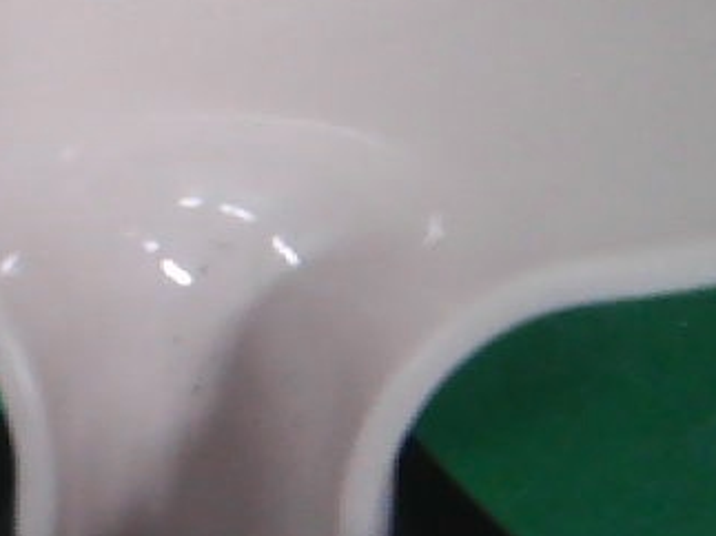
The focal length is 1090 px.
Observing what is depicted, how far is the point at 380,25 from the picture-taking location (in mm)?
127

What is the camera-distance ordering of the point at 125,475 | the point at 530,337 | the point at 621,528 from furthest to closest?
the point at 621,528 > the point at 530,337 > the point at 125,475

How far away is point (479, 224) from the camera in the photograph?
110 millimetres

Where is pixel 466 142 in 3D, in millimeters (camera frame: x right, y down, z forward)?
(11, -13, 115)

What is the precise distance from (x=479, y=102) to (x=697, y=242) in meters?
0.029

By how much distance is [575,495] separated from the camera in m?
0.203

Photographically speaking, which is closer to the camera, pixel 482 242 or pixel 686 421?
pixel 482 242

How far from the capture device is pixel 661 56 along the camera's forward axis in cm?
11.5

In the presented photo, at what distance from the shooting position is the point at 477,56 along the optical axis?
0.120 meters

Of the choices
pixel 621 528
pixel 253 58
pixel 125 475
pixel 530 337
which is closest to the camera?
pixel 125 475

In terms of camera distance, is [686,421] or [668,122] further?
[686,421]

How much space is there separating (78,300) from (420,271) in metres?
0.033

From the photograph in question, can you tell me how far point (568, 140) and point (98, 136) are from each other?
4.8 centimetres

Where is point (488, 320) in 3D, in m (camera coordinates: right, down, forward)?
(0.012, 0.005, 0.103)

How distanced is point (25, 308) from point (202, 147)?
25 millimetres

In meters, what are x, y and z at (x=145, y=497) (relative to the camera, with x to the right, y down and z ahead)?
(-0.019, 0.021, 0.098)

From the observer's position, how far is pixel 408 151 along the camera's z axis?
0.375 feet

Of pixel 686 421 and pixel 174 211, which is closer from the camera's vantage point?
pixel 174 211

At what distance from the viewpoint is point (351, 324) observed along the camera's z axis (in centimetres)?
10.4

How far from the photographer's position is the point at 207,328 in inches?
4.03

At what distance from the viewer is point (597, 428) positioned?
195 millimetres
